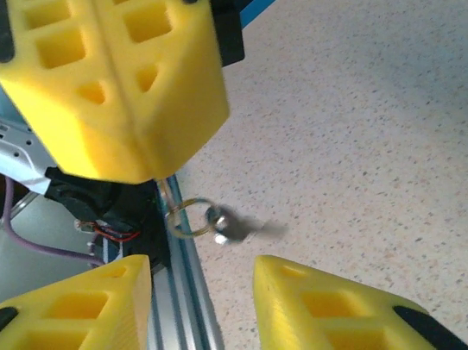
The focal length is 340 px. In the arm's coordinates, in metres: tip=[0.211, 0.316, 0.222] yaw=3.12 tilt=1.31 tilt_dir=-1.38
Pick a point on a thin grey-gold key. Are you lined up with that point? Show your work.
Thin grey-gold key: at (168, 192)
Where the gripper would land if lowered vertically: below the picture
Error right in the picture ≈ -0.201 m
Error up in the picture ≈ 0.235 m
Picture right, in the arm's axes = (cos(yaw), sin(yaw)) = (cos(3.12), sin(3.12)) = (-1.000, 0.022)
Picture up, in the arm's axes = (-sin(yaw), cos(yaw)) = (-0.022, -1.000)
Move = error right · picture right + error up · picture up = -0.201 · (-1.000, 0.022) + 0.235 · (-0.022, -1.000) = (0.196, -0.239) m
New position = tip + move = (0.211, 0.316) + (0.196, -0.239) = (0.407, 0.077) m
Distance to move = √(0.196² + (-0.239)²) = 0.309 m
Lined up (within 0.02 m)? 0.309 ≥ 0.02, so no
